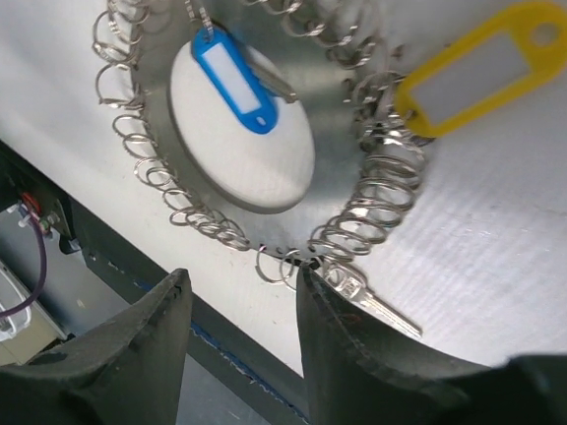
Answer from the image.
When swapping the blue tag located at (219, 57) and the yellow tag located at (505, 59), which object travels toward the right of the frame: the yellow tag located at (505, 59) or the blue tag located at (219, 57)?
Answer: The blue tag
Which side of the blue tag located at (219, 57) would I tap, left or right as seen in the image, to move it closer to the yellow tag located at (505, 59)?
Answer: Left
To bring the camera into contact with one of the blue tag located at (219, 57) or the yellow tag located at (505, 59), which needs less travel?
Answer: The yellow tag
